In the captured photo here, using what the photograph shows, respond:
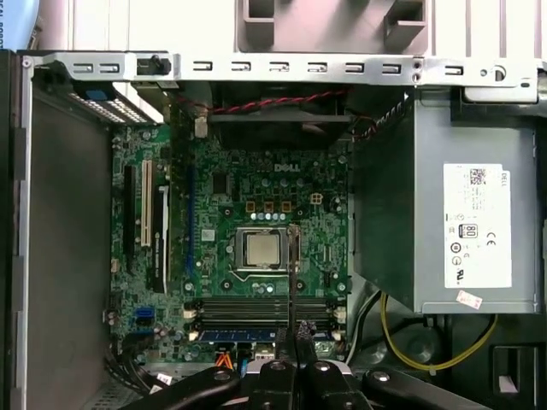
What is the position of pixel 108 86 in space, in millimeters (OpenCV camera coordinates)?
(-103, -78, 212)

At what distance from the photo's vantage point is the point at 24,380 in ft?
0.644

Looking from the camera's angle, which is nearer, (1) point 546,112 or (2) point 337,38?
(1) point 546,112

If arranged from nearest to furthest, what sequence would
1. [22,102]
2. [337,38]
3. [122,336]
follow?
[22,102]
[122,336]
[337,38]

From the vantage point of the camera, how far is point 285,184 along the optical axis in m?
0.347

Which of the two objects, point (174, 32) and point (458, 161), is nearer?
point (458, 161)

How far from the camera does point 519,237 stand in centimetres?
21.0

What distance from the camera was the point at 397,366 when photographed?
35.8 centimetres

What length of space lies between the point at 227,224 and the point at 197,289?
0.075m

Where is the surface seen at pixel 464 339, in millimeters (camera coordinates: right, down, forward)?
(185, 125, 323)

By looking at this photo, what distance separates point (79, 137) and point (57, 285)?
12.5 centimetres

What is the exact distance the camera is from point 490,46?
0.372 m

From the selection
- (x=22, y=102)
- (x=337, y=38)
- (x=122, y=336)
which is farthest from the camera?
(x=337, y=38)

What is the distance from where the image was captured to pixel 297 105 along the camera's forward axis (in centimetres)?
20.8

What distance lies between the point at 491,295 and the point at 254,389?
0.592ft

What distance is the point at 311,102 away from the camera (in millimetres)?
208

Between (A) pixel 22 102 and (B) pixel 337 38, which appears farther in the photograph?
(B) pixel 337 38

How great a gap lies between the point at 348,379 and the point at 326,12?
1.222ft

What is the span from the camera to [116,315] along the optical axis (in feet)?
1.109

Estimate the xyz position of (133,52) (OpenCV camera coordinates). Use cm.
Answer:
(-8.0, -9.1, 19.4)

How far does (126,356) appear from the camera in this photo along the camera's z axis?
296 millimetres

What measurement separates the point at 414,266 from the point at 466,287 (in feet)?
0.116

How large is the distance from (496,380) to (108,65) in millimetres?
304
